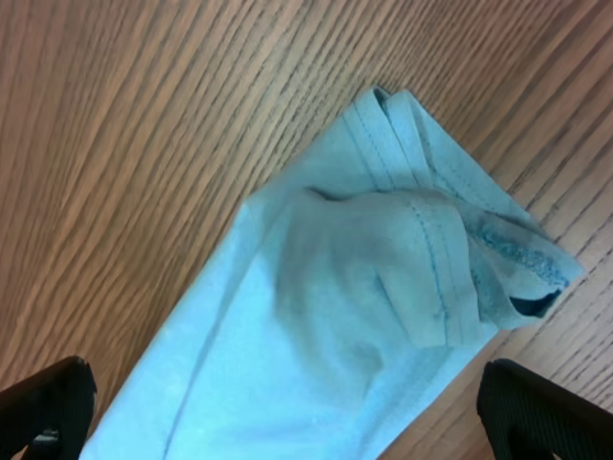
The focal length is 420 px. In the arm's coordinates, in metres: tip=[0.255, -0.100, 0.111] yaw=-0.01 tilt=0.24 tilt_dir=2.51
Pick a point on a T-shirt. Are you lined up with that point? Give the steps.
T-shirt: pixel (393, 267)
Where the gripper would land: (325, 260)
Error right in the picture: about 0.027 m
Error up in the picture: about 0.001 m
Picture right, in the arm's axes = (cos(yaw), sin(yaw)) = (cos(-0.01), sin(-0.01)) = (1.000, -0.010)
Picture up, in the arm's axes = (-sin(yaw), cos(yaw)) = (0.010, 1.000)
Move = error right * picture right + error up * picture up = 0.027 * (1.000, -0.010) + 0.001 * (0.010, 1.000) = (0.027, 0.001) m
Target = tip + move = (0.255, -0.100) + (0.027, 0.001) = (0.282, -0.099) m
Length of the move = sqrt(0.027^2 + 0.001^2) = 0.027 m
Lined up (within 0.02 m)? 0.027 >= 0.02, so no
